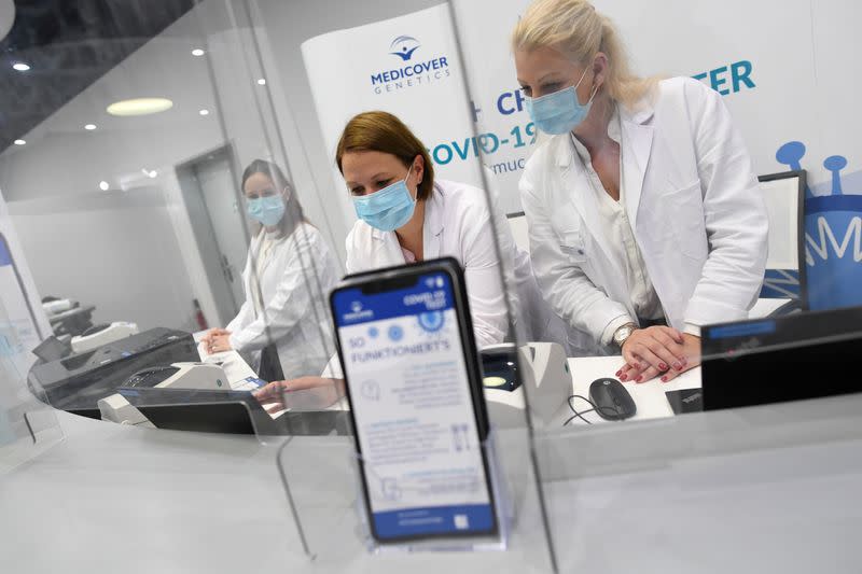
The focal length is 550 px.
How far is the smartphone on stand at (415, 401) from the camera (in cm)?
48.7
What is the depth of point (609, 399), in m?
0.95
